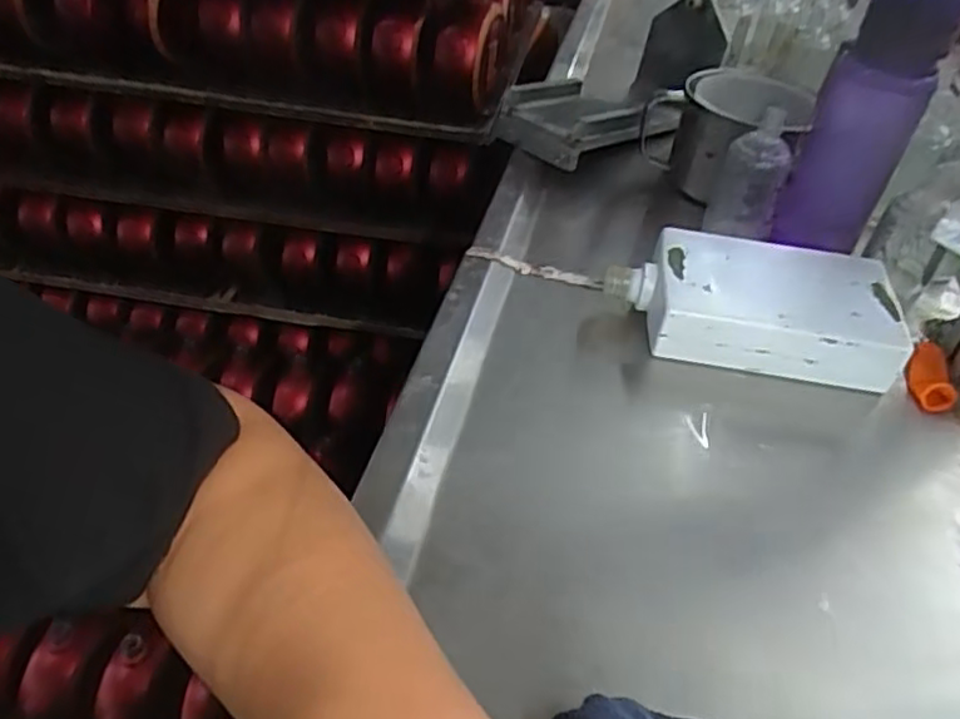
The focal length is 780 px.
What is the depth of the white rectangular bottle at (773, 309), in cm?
58.6
